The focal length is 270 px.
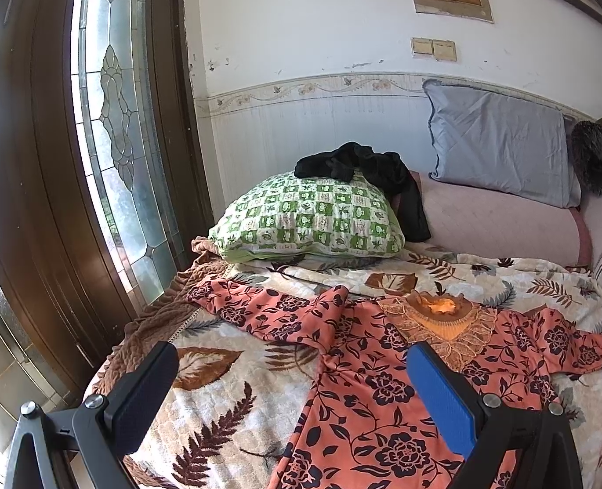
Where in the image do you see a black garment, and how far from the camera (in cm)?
(361, 164), 78.9 cm

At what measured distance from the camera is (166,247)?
1041 millimetres

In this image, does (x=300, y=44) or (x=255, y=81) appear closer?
(x=300, y=44)

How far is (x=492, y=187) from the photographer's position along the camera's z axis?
72.3 centimetres

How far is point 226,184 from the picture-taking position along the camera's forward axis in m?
1.290

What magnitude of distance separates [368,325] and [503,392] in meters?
0.302

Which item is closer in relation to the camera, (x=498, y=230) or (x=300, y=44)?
(x=498, y=230)

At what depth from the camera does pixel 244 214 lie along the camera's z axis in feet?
2.366

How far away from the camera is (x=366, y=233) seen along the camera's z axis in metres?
0.664

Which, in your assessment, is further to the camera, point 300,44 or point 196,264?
point 300,44

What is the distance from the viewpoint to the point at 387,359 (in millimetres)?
416

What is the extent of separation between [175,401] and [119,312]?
2.082ft

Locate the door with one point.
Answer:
[28, 192]

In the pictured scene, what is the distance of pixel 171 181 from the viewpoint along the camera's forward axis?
3.376ft

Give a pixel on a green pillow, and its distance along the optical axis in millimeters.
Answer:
[314,218], 679 millimeters

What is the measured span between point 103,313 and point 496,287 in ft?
4.007

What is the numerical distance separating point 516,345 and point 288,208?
63.5 cm

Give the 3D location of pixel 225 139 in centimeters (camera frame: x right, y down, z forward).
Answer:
(-35.1, -50.6, 117.8)

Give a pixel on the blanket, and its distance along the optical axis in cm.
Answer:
[221,398], 36.6 cm

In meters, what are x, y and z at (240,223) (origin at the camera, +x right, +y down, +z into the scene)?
(-0.160, -0.057, 0.705)

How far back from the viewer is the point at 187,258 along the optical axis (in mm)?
1156
